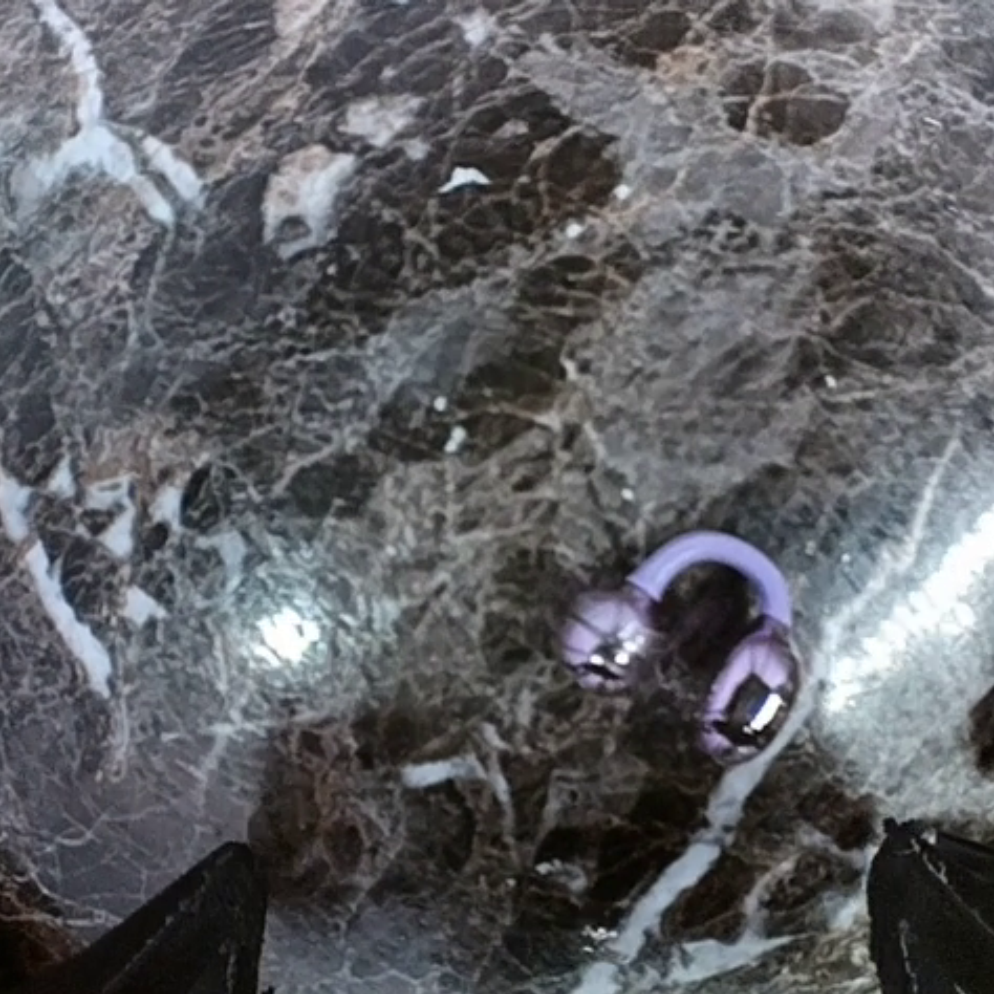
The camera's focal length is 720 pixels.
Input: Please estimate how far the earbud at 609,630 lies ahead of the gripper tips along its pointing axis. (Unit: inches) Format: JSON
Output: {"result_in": 0.6}
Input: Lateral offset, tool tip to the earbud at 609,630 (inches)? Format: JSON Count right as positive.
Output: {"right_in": 0.2}
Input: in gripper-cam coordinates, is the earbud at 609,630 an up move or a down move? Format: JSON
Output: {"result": "up"}
